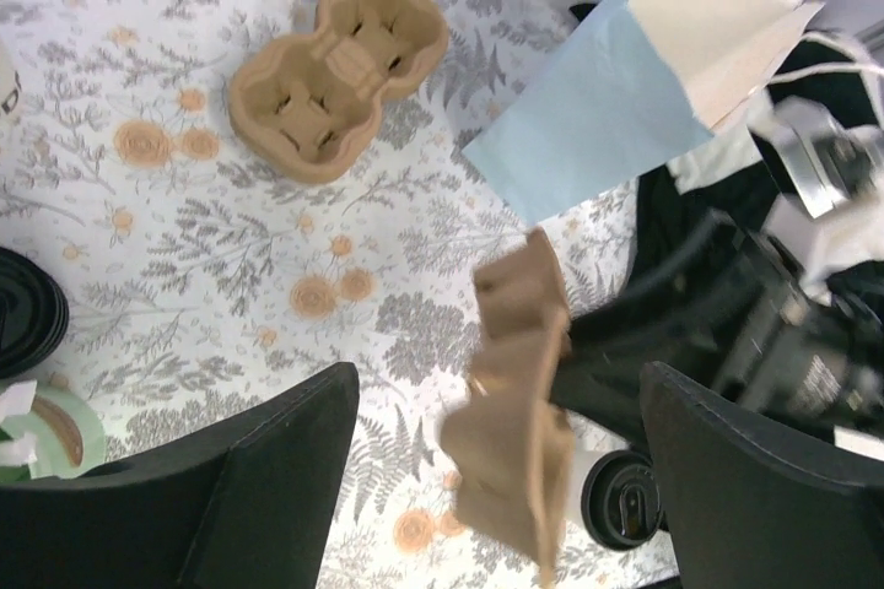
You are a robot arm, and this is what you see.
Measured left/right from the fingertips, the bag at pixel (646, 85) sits 4 in right.
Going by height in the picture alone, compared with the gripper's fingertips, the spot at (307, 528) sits lower.
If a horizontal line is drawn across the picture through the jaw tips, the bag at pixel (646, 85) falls above it.
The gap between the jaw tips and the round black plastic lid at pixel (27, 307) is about 15 in.
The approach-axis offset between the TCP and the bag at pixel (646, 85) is 10 in.
